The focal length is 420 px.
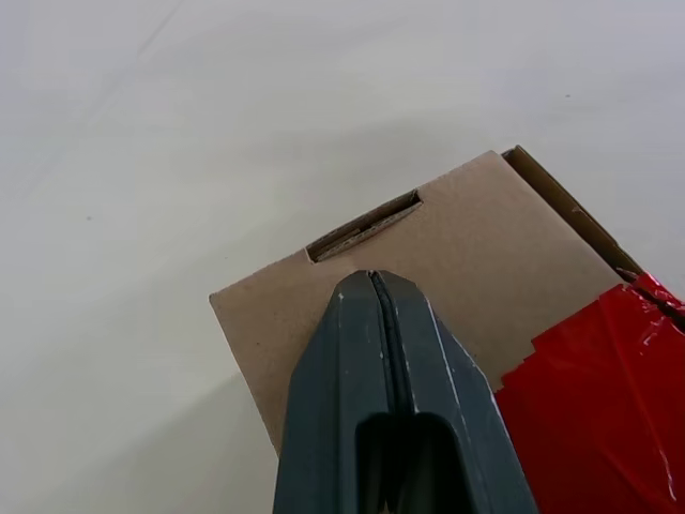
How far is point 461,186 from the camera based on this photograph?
116 mm

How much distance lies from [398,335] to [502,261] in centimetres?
5.0

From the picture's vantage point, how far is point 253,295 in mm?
104

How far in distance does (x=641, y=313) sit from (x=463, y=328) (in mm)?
38

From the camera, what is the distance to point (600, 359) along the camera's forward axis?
0.287ft

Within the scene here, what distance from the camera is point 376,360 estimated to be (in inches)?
2.49

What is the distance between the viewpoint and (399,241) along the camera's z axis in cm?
11.0

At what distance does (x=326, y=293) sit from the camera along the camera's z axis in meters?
0.103

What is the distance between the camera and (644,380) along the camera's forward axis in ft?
0.272

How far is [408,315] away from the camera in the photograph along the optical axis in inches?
2.83

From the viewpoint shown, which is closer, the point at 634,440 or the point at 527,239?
the point at 634,440

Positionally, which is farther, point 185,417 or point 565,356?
point 185,417

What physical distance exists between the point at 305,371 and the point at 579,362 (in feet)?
0.197

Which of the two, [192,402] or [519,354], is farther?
[192,402]

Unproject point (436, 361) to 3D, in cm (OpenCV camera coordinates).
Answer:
(1.4, 1.6, 6.3)

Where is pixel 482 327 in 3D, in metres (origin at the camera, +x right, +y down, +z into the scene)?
(0.032, 0.016, 0.097)

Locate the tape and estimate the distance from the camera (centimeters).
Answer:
(600, 395), 8.3 centimeters

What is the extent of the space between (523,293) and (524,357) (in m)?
0.016
